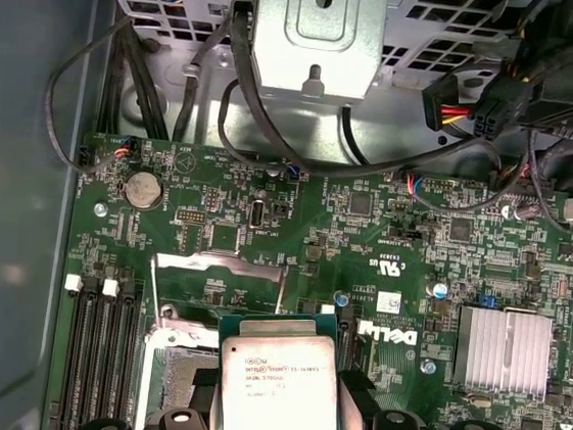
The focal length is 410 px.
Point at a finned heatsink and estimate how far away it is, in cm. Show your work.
Location: (504, 347)
Opposite edges: (458, 347), (547, 357)
Apparent span = √((547 − 458)² + (357 − 347)²) = 90 px
Actual span ≈ 4.7 cm
Distance from the camera = focal length × actual span / apparent span = 410 × 4.7 / 90 = 21.4 cm
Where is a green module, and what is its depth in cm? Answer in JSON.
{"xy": [415, 276], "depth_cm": 22.8}
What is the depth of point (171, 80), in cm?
25.1
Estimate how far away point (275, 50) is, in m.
0.150
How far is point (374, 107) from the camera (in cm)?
24.6
